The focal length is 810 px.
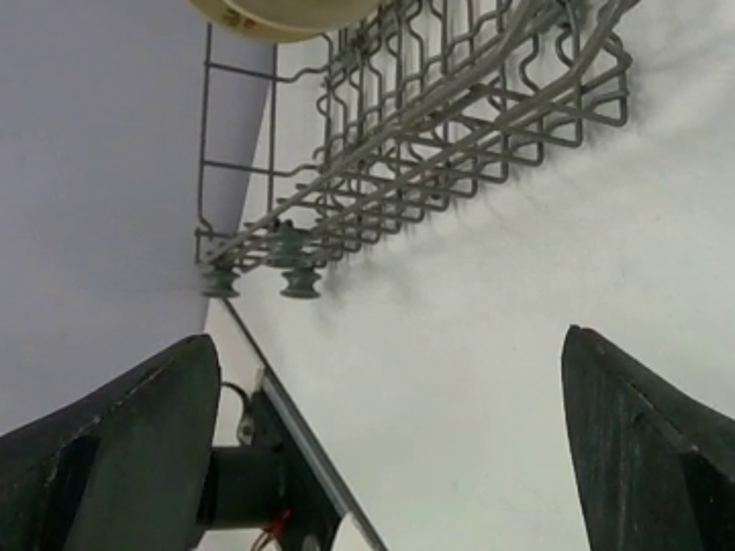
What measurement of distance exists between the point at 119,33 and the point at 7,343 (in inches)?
13.04

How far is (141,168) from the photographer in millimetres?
809

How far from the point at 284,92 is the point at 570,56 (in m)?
0.378

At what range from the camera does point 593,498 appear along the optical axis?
0.411ft

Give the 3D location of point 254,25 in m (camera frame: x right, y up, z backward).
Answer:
(-0.076, 0.168, -0.540)

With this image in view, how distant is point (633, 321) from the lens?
12.77 inches

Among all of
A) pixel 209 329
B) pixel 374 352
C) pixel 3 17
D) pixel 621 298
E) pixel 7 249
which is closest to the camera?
pixel 621 298

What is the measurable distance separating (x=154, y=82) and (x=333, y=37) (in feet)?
0.784

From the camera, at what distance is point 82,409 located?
109 mm

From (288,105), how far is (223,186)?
17.6 cm

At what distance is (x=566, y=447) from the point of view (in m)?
0.353

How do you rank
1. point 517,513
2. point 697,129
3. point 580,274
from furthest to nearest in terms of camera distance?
1. point 517,513
2. point 580,274
3. point 697,129

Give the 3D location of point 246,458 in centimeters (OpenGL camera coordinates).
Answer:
(-9.0, -13.7, -61.8)

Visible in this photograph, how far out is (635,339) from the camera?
32.2 centimetres

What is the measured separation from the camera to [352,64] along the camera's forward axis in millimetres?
578

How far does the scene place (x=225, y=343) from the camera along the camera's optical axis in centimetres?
79.7

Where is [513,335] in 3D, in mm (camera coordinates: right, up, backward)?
(72, -29, -394)

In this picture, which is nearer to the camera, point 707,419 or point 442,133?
point 707,419

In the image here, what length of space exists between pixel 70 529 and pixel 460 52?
1.345 ft

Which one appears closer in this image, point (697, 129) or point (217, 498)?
point (697, 129)

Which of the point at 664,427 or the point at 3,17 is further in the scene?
the point at 3,17

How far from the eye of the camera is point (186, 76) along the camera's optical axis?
0.787 m

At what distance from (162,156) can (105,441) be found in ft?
2.445
